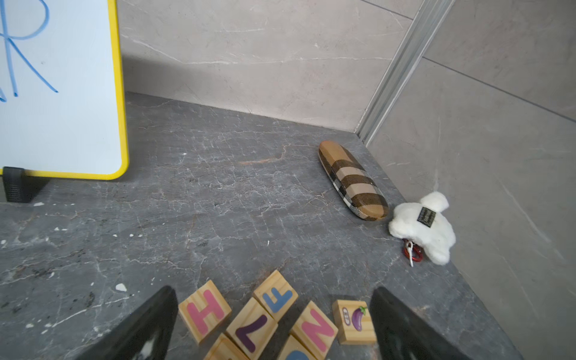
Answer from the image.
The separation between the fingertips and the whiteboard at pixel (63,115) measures 24 centimeters.
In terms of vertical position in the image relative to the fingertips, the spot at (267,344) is further down.
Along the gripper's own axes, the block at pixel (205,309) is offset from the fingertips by 6 centimeters left, 7 centimeters down and 4 centimeters forward.
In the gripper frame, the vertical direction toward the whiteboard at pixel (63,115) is up.
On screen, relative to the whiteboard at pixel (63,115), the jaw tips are lower.
